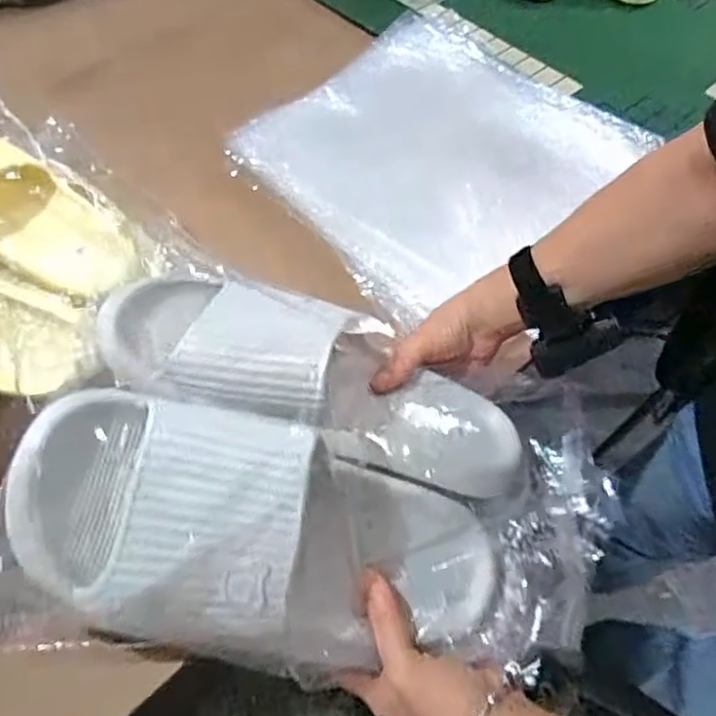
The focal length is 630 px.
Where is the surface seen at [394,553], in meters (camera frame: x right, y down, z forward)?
(0.024, 0.116, 0.402)

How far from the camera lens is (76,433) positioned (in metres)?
0.329

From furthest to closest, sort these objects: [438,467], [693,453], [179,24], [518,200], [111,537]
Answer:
[179,24]
[518,200]
[693,453]
[438,467]
[111,537]

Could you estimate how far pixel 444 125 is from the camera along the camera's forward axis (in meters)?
0.699

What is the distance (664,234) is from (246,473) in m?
0.278

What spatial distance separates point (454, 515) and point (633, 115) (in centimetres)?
59.8

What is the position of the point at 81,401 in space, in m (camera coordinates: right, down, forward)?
(-0.140, 0.020, 0.339)

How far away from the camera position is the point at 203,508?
328 mm

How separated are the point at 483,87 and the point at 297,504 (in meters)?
0.599

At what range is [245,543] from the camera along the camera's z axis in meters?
0.329

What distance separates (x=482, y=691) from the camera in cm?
38.0

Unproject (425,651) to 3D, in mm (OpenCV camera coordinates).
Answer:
(42, 170, 398)

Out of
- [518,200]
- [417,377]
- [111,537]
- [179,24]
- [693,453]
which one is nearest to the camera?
[111,537]

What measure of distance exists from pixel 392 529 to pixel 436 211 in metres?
0.363

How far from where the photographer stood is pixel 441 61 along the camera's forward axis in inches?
29.69

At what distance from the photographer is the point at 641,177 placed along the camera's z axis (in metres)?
0.378

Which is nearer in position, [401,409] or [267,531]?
[267,531]

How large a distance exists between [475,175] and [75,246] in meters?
0.421

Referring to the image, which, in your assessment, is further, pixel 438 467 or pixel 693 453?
pixel 693 453

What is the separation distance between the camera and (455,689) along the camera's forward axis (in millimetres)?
378

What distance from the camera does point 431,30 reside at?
0.784m

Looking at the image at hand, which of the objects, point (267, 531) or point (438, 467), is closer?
point (267, 531)

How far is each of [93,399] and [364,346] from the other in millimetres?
191
